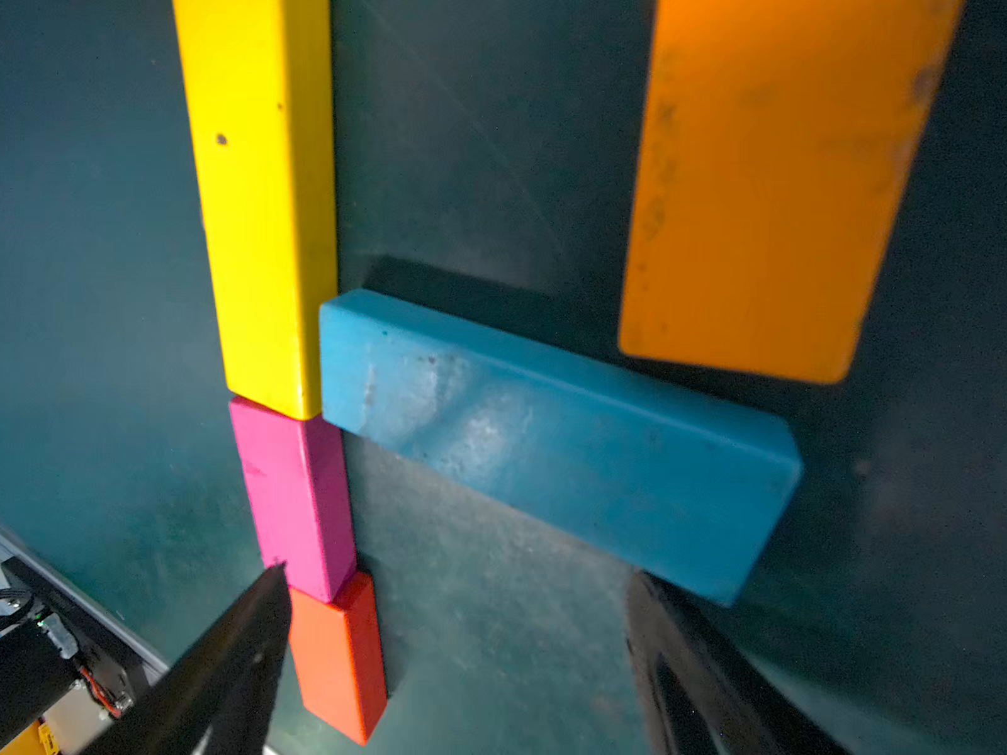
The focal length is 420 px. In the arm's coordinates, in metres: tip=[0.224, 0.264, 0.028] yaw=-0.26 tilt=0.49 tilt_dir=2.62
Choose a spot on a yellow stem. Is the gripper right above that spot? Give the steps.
Yellow stem: at (262, 196)
Going straight down, the gripper lands at: (486, 541)
Error right in the picture ≈ -0.049 m
Error up in the picture ≈ 0.080 m
Picture right, in the arm's axes = (cos(yaw), sin(yaw)) = (cos(-0.26), sin(-0.26)) = (0.966, -0.257)
Picture up, in the arm's axes = (-sin(yaw), cos(yaw)) = (0.257, 0.966)
Move = error right × picture right + error up × picture up = -0.049 × (0.966, -0.257) + 0.080 × (0.257, 0.966) = (-0.027, 0.090) m
New position = tip + move = (0.224, 0.264) + (-0.027, 0.090) = (0.197, 0.354) m
Distance to move = √((-0.027)² + 0.090²) = 0.094 m
Lined up (within 0.02 m)? 0.094 ≥ 0.02, so no
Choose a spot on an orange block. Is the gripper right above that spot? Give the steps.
Orange block: at (773, 182)
Going straight down, the gripper lands at: (486, 541)
Error right in the picture ≈ 0.042 m
Error up in the picture ≈ 0.082 m
Picture right, in the arm's axes = (cos(yaw), sin(yaw)) = (cos(-0.26), sin(-0.26)) = (0.966, -0.257)
Picture up, in the arm's axes = (-sin(yaw), cos(yaw)) = (0.257, 0.966)
Move = error right × picture right + error up × picture up = 0.042 × (0.966, -0.257) + 0.082 × (0.257, 0.966) = (0.062, 0.068) m
New position = tip + move = (0.224, 0.264) + (0.062, 0.068) = (0.286, 0.332) m
Distance to move = √(0.062² + 0.068²) = 0.092 m
Lined up (within 0.02 m)? 0.092 ≥ 0.02, so no
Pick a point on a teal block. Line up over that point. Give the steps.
Teal block: at (557, 444)
Going straight down, the gripper lands at: (486, 541)
Error right in the picture ≈ 0.018 m
Error up in the picture ≈ 0.040 m
Picture right, in the arm's axes = (cos(yaw), sin(yaw)) = (cos(-0.26), sin(-0.26)) = (0.966, -0.257)
Picture up, in the arm's axes = (-sin(yaw), cos(yaw)) = (0.257, 0.966)
Move = error right × picture right + error up × picture up = 0.018 × (0.966, -0.257) + 0.040 × (0.257, 0.966) = (0.028, 0.034) m
New position = tip + move = (0.224, 0.264) + (0.028, 0.034) = (0.252, 0.298) m
Distance to move = √(0.028² + 0.034²) = 0.044 m
Lined up before moving (within 0.02 m)? 0.044 ≥ 0.02, so no
